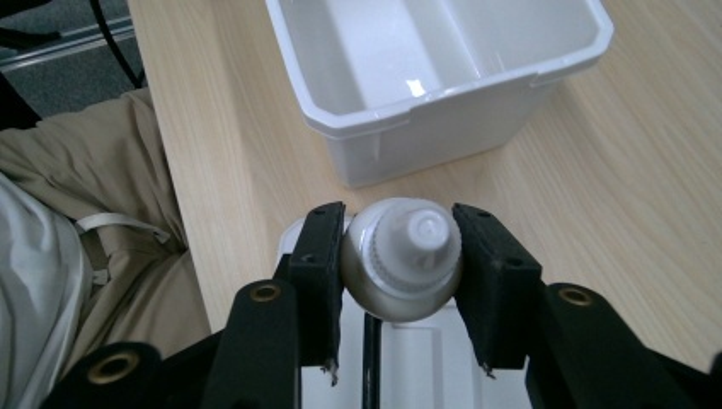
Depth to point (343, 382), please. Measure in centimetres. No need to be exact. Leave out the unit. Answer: 27
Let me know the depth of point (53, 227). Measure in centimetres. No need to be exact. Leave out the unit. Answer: 36
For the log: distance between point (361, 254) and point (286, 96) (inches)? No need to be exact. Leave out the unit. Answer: 11
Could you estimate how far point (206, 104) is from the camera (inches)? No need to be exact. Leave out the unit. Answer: 13
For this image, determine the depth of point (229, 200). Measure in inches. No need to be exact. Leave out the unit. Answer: 12
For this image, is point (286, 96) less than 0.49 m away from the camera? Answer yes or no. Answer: Yes
